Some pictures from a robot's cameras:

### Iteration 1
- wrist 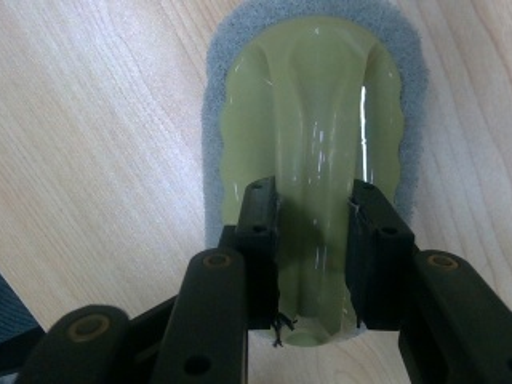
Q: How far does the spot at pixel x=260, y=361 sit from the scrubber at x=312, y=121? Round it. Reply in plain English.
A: About 14 cm, straight-line.
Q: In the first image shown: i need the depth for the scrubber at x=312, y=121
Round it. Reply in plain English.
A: It's 9 cm away.
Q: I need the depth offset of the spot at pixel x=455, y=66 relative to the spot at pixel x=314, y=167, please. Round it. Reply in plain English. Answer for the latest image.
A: It's 5 cm farther away.

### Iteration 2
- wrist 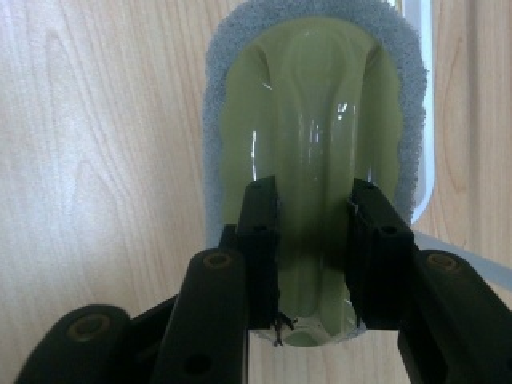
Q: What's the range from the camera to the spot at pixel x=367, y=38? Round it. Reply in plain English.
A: Roughly 9 cm.
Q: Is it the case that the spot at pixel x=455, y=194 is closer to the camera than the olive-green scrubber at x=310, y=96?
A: no
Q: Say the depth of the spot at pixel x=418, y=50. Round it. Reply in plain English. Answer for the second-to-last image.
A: Close to 14 cm.
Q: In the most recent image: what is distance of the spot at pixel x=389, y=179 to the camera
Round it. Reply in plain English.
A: 11 cm, roughly.
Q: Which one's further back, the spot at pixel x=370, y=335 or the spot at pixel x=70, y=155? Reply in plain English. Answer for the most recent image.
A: the spot at pixel x=370, y=335
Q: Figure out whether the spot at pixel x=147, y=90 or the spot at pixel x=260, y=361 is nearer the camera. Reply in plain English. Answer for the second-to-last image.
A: It's the spot at pixel x=147, y=90.
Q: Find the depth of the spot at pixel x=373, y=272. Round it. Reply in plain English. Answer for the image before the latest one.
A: 8 cm, roughly.
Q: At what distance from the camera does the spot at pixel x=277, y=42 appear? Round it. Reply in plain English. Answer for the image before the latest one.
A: Somewhere near 9 cm.
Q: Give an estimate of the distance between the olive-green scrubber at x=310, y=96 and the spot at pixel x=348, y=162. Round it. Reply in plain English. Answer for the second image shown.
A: Close to 2 cm.
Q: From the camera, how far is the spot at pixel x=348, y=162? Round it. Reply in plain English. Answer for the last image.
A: Close to 9 cm.
